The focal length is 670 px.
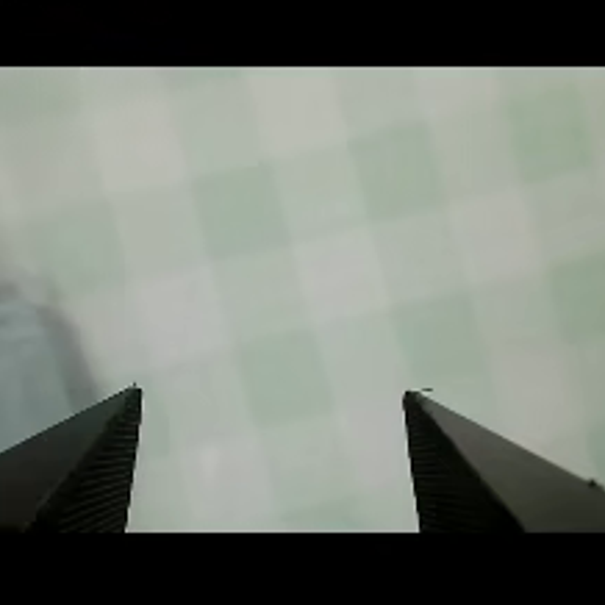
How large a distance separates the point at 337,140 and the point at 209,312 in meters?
0.098

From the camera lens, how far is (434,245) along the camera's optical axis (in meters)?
0.315

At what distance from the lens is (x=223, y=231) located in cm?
30.4

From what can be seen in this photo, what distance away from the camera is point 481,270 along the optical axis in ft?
1.041

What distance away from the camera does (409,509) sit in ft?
1.033

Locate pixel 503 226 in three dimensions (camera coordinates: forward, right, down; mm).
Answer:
(319, 95, -36)

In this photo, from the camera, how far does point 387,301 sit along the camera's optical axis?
0.313 m

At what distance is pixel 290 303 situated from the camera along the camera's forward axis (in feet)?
1.011

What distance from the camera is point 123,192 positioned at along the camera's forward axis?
0.299 meters

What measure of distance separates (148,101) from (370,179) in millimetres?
107

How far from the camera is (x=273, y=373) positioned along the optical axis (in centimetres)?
30.8

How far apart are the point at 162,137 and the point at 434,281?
0.142 meters

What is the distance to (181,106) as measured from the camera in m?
0.300

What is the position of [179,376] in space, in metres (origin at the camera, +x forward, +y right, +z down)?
(0.304, -0.057, 0.034)

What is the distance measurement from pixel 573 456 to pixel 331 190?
6.75 inches

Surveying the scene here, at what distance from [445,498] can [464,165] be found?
0.241m

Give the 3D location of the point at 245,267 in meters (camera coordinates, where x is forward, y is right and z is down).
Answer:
(0.306, -0.026, -0.016)

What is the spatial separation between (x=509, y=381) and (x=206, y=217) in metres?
0.162
